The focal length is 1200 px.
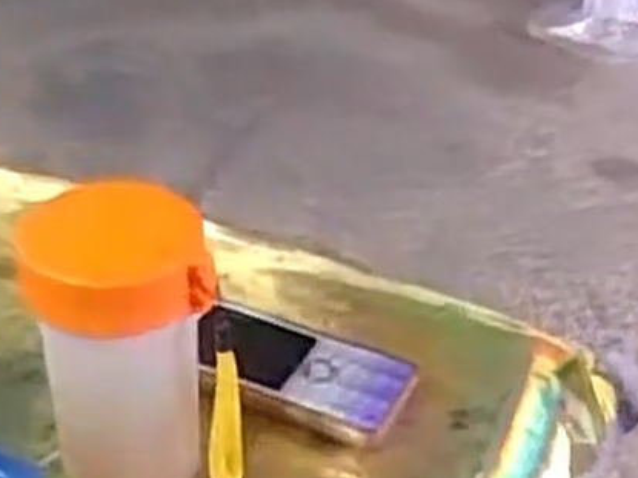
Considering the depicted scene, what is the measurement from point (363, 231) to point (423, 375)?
122.7 cm

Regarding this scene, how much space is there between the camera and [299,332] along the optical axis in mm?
614

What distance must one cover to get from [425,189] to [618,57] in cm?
55.9

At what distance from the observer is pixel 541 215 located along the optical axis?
1.705 meters

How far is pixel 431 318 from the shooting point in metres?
0.648

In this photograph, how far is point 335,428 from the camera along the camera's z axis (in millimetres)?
568

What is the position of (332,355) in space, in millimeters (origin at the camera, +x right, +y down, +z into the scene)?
(7, 58, 598)

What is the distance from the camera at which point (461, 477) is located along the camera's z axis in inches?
21.80

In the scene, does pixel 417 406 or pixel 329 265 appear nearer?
pixel 417 406

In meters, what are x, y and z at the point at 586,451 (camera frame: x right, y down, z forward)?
(0.134, 0.106, 0.594)

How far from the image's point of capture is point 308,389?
578 millimetres

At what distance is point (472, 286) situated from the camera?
162.2 cm

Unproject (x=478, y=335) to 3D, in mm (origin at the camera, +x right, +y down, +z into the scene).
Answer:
(85, 52, 637)

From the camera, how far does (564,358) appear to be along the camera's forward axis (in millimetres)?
634

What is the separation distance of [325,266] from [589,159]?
4.089 feet

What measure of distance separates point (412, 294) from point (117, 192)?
0.698 ft

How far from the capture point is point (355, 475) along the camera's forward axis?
1.830 ft

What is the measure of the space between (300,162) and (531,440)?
146.1 centimetres

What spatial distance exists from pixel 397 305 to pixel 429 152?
52.85 inches
